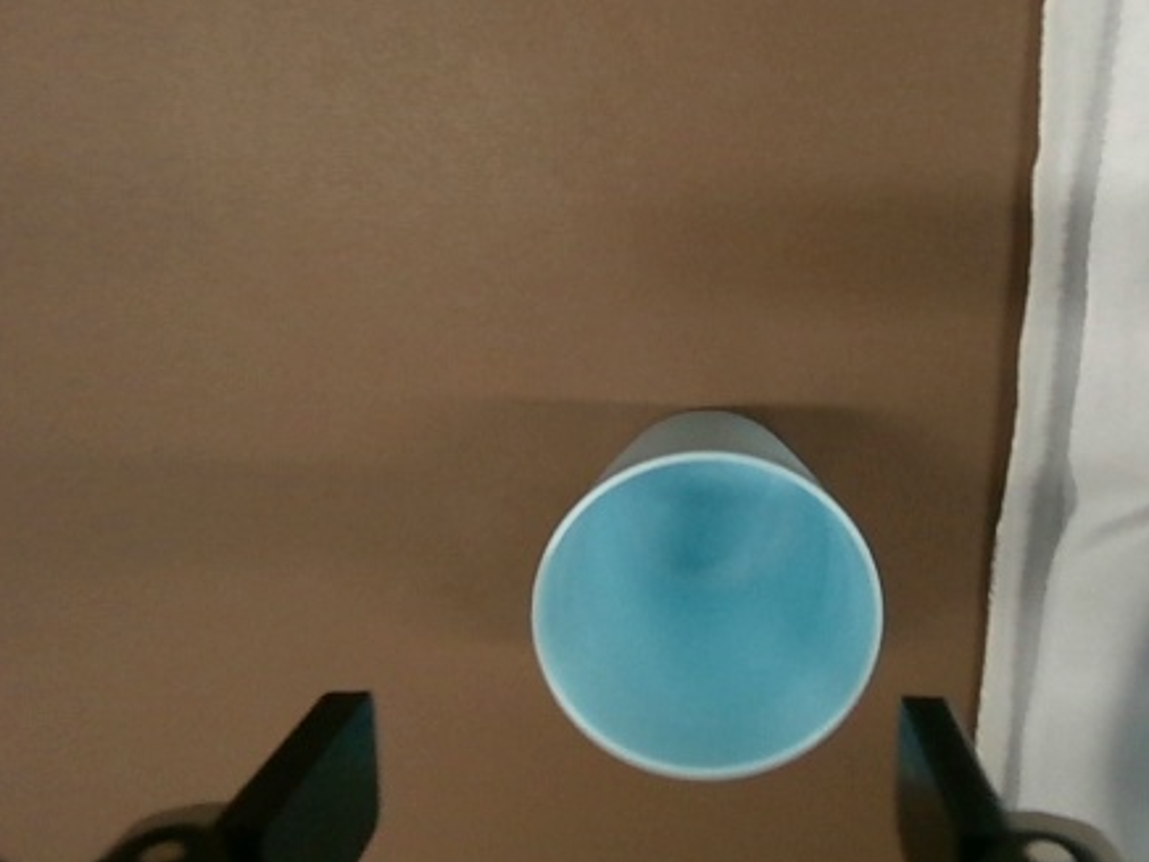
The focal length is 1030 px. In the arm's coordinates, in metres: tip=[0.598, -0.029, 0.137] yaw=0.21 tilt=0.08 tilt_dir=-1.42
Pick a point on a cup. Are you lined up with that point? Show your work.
Cup: pixel (710, 591)
Spot straight below the gripper: (666, 513)
Offset right in the image ~ 0.013 m
Offset up in the image ~ -0.024 m
Image right, in the arm's axes = (cos(yaw), sin(yaw)) = (cos(0.21), sin(0.21)) = (0.978, 0.208)
Image up, in the arm's axes = (-sin(yaw), cos(yaw)) = (-0.208, 0.978)
Move = offset right * image right + offset up * image up = 0.013 * (0.978, 0.208) + (-0.024) * (-0.208, 0.978) = (0.018, -0.021) m
Goal = tip + move = (0.598, -0.029) + (0.018, -0.021) = (0.616, -0.050) m
Distance to move = sqrt(0.018**2 + (-0.021)**2) = 0.028 m
Lined up (within 0.02 m)? 0.028 >= 0.02, so no
